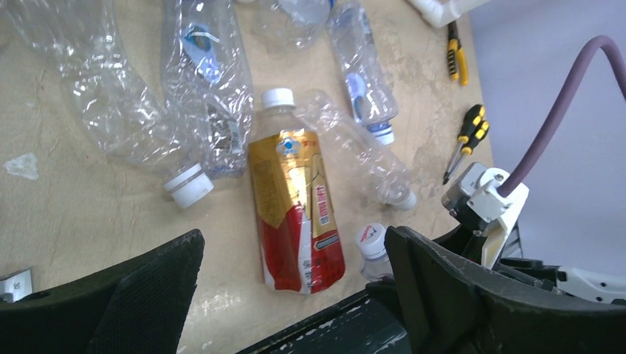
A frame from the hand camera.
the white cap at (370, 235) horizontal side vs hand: right
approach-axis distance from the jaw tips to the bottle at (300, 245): 55 millimetres
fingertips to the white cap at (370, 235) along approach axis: 79 millimetres
